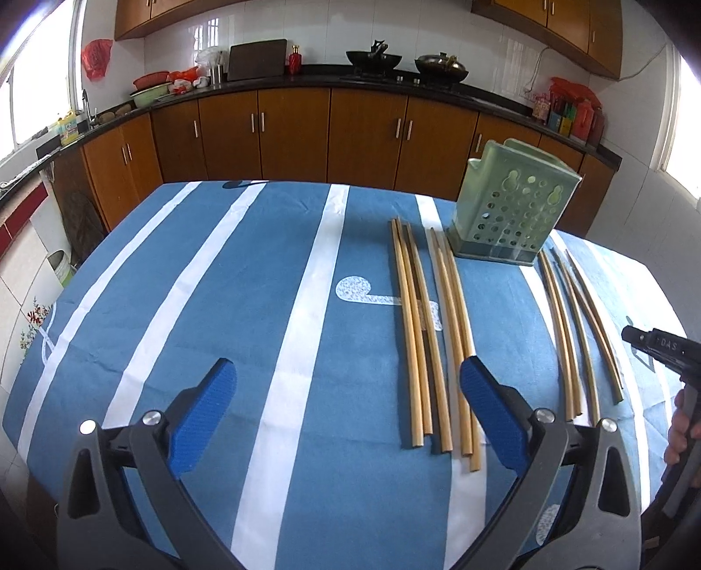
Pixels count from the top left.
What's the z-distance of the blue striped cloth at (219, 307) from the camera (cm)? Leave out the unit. 22.5
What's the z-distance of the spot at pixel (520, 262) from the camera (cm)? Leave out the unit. 30.7
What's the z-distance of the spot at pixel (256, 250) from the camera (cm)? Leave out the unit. 28.4
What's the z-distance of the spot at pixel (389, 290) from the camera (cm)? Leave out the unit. 25.8
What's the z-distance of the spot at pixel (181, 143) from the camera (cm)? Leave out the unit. 125.5
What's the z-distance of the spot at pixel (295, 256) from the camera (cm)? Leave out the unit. 28.2
